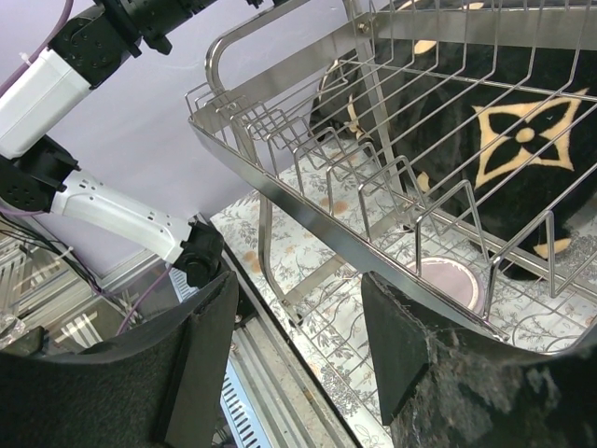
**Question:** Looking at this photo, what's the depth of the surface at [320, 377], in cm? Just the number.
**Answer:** 52

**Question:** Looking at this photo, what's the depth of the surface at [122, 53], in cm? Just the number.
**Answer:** 38

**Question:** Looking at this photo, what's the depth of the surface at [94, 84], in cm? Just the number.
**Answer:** 40

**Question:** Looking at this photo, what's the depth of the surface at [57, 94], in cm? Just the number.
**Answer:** 41

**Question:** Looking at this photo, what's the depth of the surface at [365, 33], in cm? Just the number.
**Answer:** 44

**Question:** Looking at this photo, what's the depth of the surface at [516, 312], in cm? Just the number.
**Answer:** 49

